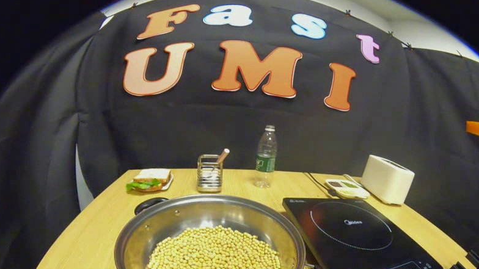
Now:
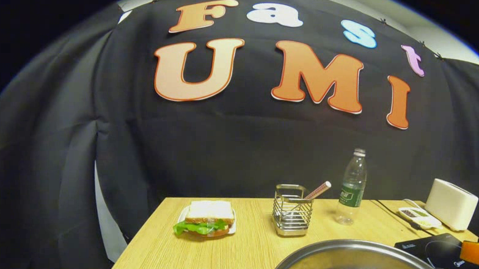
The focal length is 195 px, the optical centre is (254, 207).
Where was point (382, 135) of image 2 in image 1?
[318, 116]
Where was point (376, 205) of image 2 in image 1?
[306, 176]
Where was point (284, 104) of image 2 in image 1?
[223, 93]
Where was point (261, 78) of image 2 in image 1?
[206, 73]
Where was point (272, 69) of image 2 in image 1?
[215, 65]
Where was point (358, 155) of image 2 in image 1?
[268, 130]
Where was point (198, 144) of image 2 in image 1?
[155, 128]
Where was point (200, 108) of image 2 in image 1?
[156, 101]
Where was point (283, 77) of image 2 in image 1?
[223, 72]
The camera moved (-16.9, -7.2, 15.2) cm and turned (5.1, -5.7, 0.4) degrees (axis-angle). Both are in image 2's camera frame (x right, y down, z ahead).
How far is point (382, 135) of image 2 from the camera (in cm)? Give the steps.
Same point in image 1: (318, 116)
Lens distortion: too large to triangulate
Depth by eye ≈ 66.3 cm
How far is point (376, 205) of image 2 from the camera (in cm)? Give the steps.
Same point in image 1: (306, 176)
Lens distortion: too large to triangulate
Depth by eye ≈ 64.6 cm
